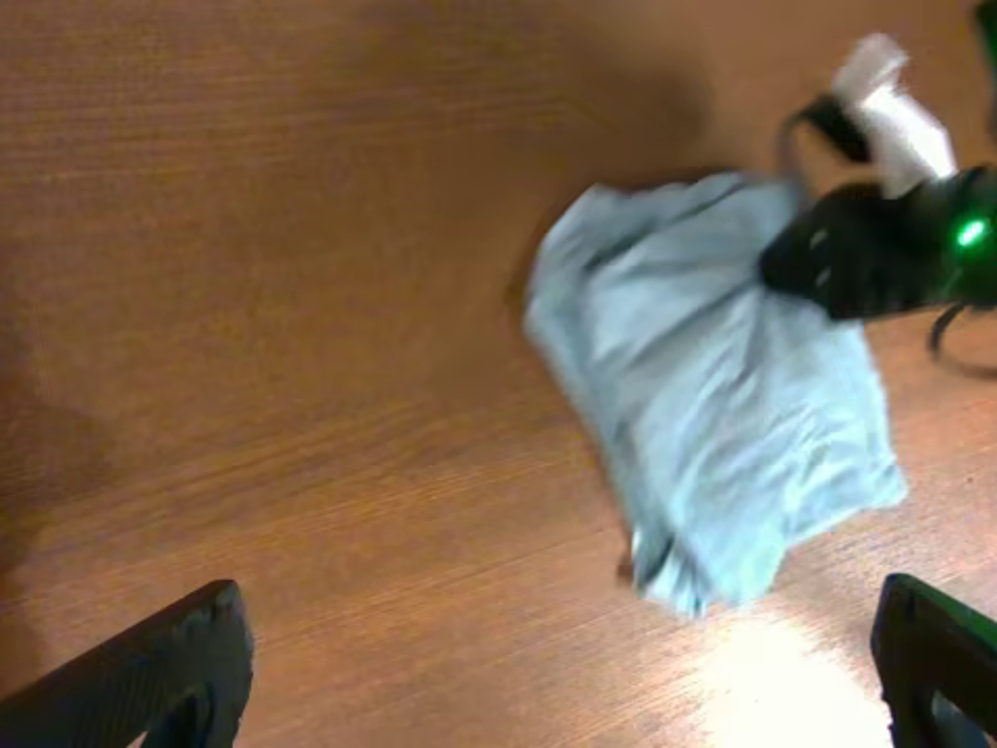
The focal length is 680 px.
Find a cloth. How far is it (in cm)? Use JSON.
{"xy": [723, 387], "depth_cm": 38.9}
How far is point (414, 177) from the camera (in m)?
0.36
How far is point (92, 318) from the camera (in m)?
0.31
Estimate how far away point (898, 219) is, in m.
0.32
